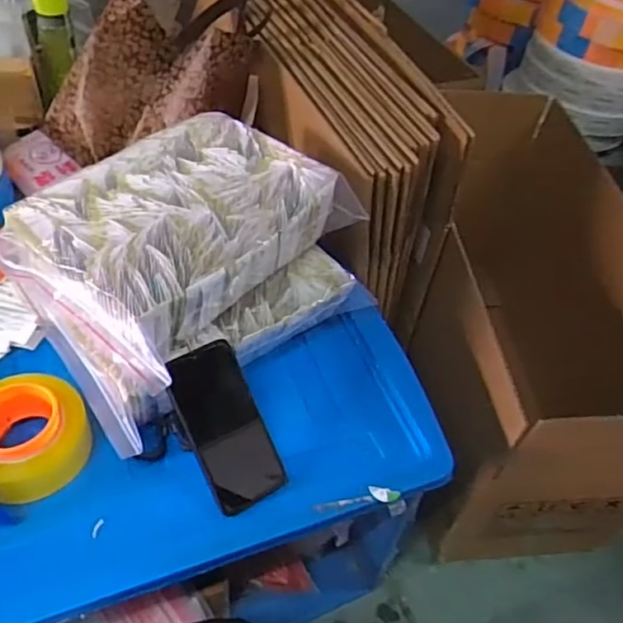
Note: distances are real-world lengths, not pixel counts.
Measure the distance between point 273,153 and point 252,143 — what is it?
0.033 metres

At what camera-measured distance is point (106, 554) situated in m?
0.578

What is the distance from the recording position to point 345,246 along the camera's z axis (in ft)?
2.712

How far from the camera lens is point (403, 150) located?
2.513 ft

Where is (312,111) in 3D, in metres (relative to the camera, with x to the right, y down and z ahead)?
(0.001, -0.283, 0.852)

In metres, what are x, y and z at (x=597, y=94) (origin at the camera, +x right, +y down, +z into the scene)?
(0.971, -0.736, 2.038)

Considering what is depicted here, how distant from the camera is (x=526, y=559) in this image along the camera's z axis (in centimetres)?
105.9

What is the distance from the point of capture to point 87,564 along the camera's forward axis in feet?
1.879

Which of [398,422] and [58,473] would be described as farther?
[398,422]

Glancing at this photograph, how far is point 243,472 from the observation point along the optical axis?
617 millimetres

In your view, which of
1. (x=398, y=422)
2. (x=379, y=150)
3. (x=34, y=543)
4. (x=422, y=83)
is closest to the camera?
(x=34, y=543)

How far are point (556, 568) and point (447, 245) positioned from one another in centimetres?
61.7

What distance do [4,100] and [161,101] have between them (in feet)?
1.209

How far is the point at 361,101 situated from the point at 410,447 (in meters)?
0.497

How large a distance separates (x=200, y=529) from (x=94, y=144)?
2.012 ft

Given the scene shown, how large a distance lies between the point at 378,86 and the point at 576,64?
1.642 metres

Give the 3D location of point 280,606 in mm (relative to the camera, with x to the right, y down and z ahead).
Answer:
(-47, 449, 920)

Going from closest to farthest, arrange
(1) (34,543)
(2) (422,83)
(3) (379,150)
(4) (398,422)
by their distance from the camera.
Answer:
(1) (34,543) → (4) (398,422) → (3) (379,150) → (2) (422,83)

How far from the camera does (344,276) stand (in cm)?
72.3

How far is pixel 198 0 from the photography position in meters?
1.011

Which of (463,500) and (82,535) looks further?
(463,500)

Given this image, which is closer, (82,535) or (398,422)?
(82,535)

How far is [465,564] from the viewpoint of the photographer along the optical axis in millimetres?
1056
